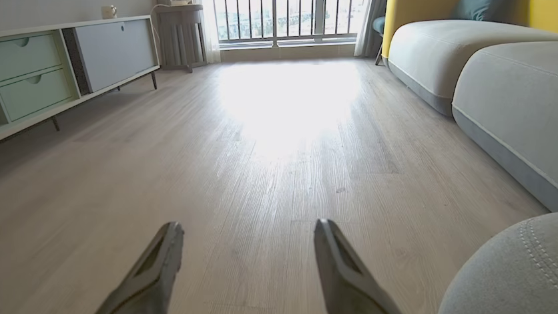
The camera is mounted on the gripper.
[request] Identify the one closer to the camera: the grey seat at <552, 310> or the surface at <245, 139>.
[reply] The grey seat at <552, 310> is in front.
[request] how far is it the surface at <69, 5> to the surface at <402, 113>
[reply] Best guess: 211 cm.
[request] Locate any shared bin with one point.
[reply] I'd need a view that shows the shared bin, and this one doesn't.
